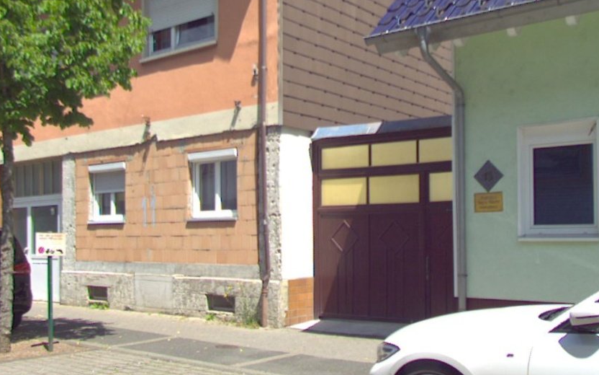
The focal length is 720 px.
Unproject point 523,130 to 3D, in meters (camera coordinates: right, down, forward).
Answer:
(2.88, -0.70, 9.29)

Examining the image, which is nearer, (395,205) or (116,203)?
(395,205)

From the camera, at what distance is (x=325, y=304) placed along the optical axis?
12.2 meters

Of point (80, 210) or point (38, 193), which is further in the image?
point (38, 193)

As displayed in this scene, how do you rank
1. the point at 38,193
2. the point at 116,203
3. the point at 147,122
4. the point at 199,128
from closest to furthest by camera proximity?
the point at 199,128 < the point at 147,122 < the point at 116,203 < the point at 38,193

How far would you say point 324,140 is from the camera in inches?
489

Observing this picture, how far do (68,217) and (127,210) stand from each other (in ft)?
6.97

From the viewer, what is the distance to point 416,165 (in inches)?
446

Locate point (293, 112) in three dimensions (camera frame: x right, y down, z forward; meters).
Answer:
(-0.10, -1.22, 12.09)

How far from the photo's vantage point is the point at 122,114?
1447cm

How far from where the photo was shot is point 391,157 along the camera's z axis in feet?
38.3

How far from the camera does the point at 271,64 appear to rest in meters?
12.0

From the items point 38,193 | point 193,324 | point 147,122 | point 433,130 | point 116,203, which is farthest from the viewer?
point 38,193

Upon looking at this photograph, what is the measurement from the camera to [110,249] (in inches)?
575

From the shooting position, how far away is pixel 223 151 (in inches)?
496

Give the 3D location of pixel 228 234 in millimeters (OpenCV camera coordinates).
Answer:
(-1232, 784, 12443)

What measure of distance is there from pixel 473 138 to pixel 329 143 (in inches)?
129

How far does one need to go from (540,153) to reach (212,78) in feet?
19.8

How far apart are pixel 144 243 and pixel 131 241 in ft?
1.34

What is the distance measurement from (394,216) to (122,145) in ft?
19.8

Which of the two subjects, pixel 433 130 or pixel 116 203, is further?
pixel 116 203

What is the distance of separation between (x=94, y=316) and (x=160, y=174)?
2.84 metres

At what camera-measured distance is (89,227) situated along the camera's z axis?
594 inches
